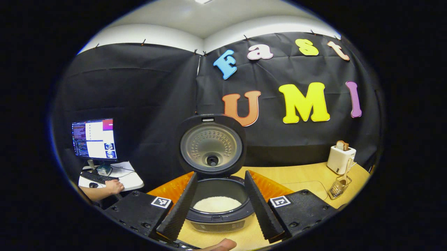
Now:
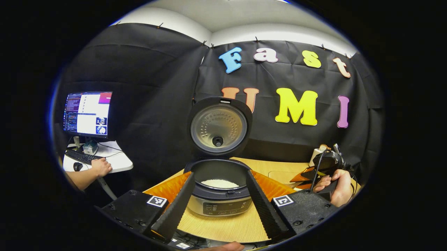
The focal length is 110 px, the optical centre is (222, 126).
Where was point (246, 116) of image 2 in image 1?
[236, 131]
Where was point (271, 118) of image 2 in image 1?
[278, 120]
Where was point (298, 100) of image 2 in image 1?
[304, 95]
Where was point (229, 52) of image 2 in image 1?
[222, 56]
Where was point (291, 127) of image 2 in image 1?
[302, 127]
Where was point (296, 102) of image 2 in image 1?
[303, 98]
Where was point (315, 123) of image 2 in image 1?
[327, 118]
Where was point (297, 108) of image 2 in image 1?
[305, 105]
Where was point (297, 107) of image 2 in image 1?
[305, 103]
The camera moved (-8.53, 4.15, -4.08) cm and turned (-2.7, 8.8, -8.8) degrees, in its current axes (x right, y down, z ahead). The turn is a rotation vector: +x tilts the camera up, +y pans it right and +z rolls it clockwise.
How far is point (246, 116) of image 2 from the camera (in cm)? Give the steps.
Same point in image 1: (236, 131)
Lens distortion: small
Corrected for the turn = (236, 131) rotated by (2.7, -8.8, 8.8) degrees = (219, 127)
Shift in x = 219 - 246 = -27 px
Pixels from centre = 219 - 222 = -3 px
Depth = (focal length * move right - pixels from centre * move ahead) / shift = (110 * (-8.53) - (-3) * (-4.08)) / (-27) = (-938.3 - 12.24) / (-27) = -950.54 / (-27) = 35.2 cm
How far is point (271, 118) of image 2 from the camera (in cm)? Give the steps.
Same point in image 1: (278, 120)
Lens distortion: too large to triangulate
Estimated depth: about 74.8 cm
